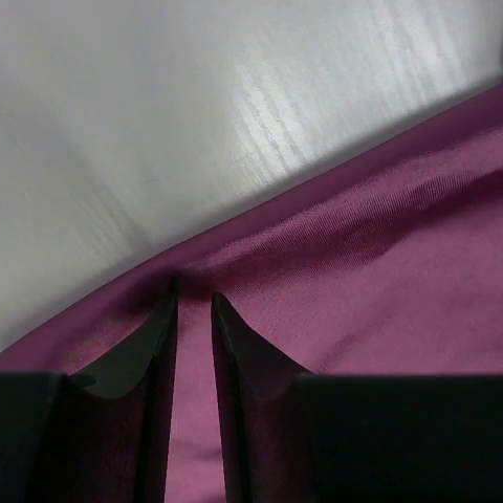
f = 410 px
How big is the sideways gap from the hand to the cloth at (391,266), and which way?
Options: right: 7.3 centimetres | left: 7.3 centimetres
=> right: 7.3 centimetres
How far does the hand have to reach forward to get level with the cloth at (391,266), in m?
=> 0.010 metres.
